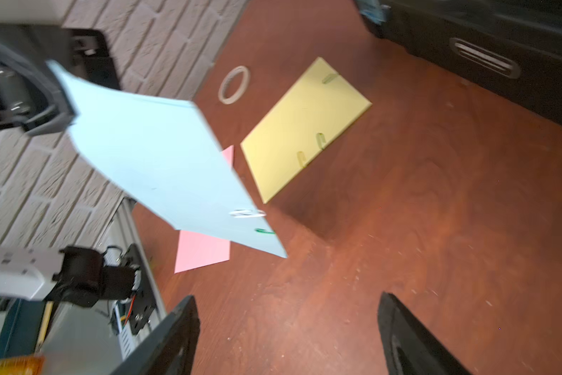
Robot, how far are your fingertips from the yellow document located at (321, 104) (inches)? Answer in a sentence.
The yellow document located at (321, 104) lies roughly 12.3in from the fingertips.
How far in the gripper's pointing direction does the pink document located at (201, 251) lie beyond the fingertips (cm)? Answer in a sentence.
Measured along the approach axis, the fingertips are short of the pink document located at (201, 251) by 26.0cm.
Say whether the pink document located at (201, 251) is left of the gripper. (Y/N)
Y.
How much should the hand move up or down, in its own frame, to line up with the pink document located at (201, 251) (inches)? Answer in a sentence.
The TCP, moving up or down in the tool frame to center on the pink document located at (201, 251), needs to go 8.7in down.
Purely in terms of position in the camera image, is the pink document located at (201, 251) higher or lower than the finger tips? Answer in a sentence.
The pink document located at (201, 251) is higher in the camera image.
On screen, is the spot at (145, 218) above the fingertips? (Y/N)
Y.
